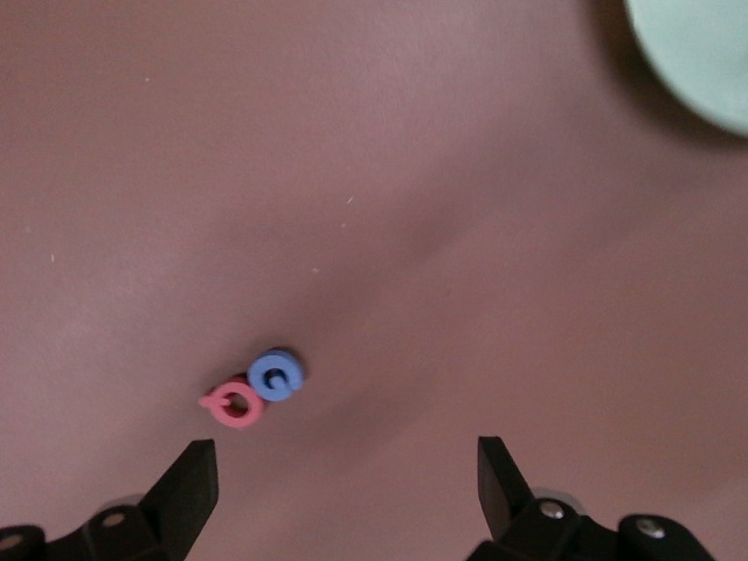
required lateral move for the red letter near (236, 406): left
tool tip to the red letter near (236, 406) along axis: 12.7 cm
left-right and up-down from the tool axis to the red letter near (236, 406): left 7.9 cm / down 3.6 cm
